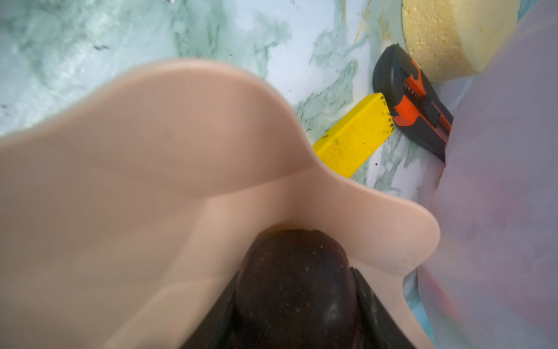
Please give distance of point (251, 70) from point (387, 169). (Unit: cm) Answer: Roughly 13.2 cm.
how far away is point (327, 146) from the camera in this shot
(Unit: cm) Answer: I'd estimate 12.1 cm.
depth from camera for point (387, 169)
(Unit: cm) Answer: Looks like 17.0 cm.
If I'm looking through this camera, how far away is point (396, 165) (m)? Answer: Point (396, 165) sits about 0.175 m away.
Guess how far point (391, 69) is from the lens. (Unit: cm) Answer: About 13.3 cm from the camera.
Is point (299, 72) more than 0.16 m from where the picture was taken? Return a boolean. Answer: False
